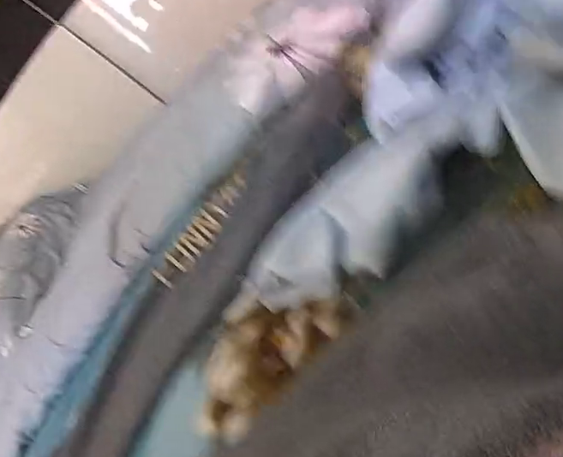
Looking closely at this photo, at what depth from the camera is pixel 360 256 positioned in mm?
278

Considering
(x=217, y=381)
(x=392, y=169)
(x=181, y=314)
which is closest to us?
(x=392, y=169)

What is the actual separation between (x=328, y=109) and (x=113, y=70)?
1583 mm

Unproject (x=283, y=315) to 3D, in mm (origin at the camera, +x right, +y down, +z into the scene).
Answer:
(1, 54, 328)

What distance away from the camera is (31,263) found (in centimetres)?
138.4

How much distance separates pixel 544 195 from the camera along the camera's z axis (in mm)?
214

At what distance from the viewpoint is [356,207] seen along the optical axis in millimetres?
279

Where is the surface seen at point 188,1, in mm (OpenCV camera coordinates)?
(-362, -853, 1803)

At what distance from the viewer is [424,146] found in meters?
0.261

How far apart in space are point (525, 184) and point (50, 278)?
1352 millimetres

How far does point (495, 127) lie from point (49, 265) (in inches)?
54.21

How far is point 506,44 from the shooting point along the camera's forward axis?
0.232 m

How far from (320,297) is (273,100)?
1.236 ft

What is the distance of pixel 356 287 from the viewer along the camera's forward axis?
282mm

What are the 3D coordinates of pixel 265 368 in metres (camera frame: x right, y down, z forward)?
(-0.010, 0.083, 0.307)

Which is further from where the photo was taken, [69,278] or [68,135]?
[68,135]

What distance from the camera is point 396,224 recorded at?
267 mm

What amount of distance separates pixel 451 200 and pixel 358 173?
0.171 ft

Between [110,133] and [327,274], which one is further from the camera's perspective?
[110,133]

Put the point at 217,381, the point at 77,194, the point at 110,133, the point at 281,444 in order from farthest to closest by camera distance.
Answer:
the point at 110,133 > the point at 77,194 > the point at 217,381 > the point at 281,444

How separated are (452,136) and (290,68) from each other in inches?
15.21

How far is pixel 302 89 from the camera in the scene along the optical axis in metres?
0.618

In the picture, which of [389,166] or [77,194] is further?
[77,194]
